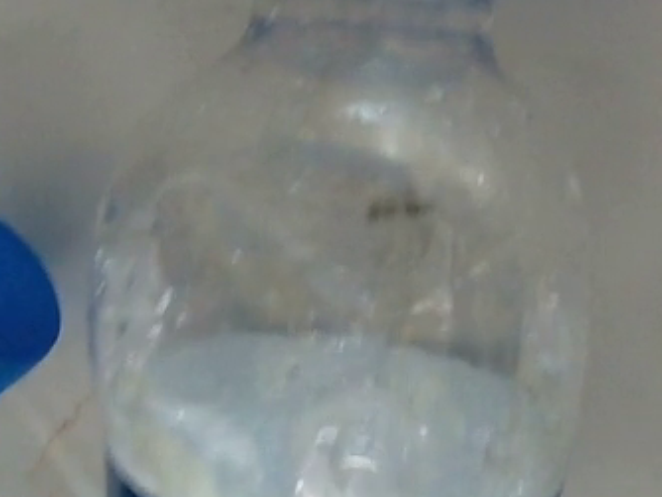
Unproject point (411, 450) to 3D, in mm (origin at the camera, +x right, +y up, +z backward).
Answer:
(8, -19, -72)

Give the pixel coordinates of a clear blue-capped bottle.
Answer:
(339, 385)

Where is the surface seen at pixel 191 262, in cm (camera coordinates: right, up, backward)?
(-1.3, -0.1, -7.2)

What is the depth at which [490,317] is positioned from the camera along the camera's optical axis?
75 millimetres

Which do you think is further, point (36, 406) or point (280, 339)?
point (36, 406)

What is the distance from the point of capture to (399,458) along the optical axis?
0.072m

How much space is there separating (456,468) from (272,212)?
0.030 meters

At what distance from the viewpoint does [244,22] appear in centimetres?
11.3

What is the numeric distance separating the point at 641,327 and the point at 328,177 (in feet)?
0.206

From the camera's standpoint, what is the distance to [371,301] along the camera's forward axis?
0.235 ft

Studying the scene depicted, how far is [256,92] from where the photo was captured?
78mm

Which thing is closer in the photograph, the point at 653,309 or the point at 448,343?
the point at 448,343

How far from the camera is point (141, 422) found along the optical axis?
76 mm

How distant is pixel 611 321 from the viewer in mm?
112

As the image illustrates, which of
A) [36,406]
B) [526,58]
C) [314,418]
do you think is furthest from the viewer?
[36,406]

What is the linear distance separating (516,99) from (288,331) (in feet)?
0.173

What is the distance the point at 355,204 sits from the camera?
7.2 centimetres
